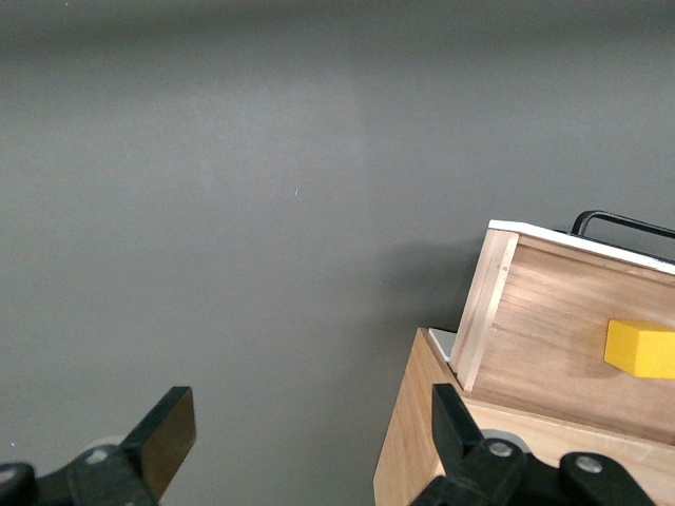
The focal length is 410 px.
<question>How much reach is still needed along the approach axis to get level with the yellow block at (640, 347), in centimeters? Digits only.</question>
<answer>23.0</answer>
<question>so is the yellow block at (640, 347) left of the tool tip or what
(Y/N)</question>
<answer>N.</answer>
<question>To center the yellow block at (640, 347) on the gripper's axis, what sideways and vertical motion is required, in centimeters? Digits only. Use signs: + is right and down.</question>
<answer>30.4, 4.6</answer>
